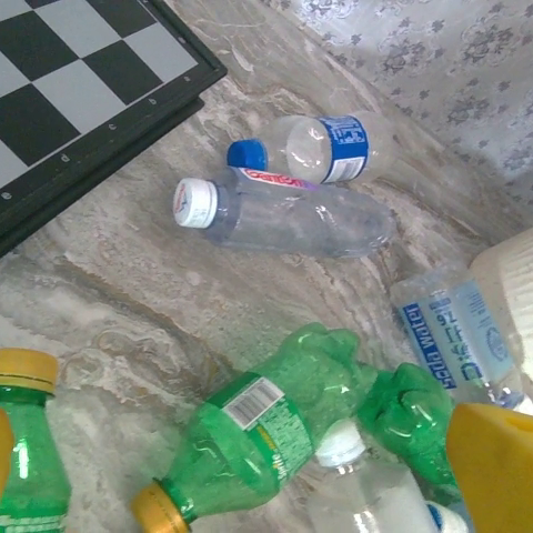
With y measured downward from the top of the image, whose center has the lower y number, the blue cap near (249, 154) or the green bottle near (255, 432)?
the blue cap
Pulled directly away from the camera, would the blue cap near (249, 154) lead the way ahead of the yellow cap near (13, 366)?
yes
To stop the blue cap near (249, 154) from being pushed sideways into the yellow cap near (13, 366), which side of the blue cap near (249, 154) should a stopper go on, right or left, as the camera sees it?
left
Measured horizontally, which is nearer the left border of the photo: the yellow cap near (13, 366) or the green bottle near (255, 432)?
the yellow cap
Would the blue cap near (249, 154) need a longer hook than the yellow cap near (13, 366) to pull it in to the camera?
yes
